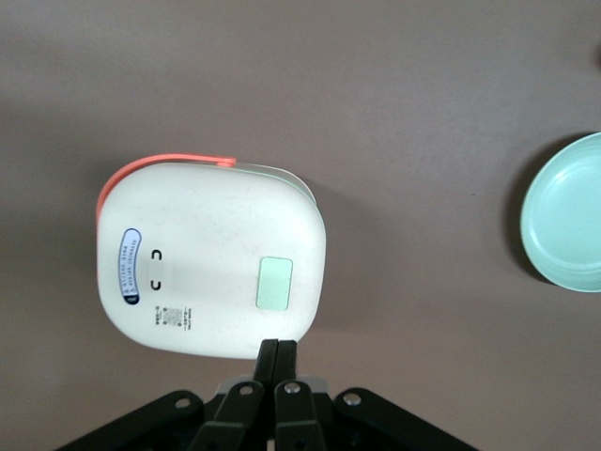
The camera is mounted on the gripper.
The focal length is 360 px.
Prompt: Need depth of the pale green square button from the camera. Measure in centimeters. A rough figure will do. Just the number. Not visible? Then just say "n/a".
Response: 28

